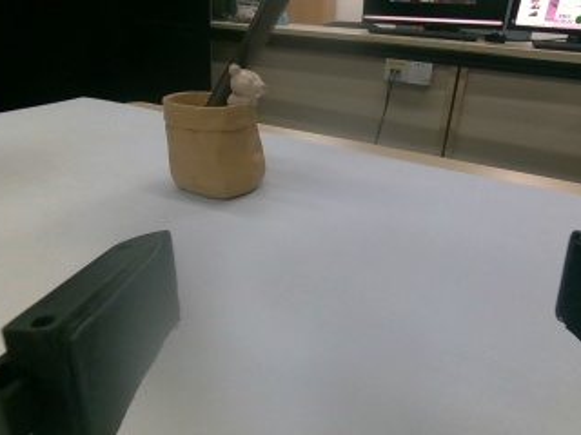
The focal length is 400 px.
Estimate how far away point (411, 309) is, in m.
0.229
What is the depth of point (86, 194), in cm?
33.7
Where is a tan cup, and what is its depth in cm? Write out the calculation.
Pixel: (213, 140)
Edge pixels: (169, 149), (258, 139)
Size in pixels = sqrt((258 - 169)^2 + (149 - 139)^2) = 90 px
Real size: about 7.5 cm
Distance from the camera = focal length * real size / size in pixels = 400 * 7.5 / 90 = 33.3 cm
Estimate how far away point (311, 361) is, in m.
0.191
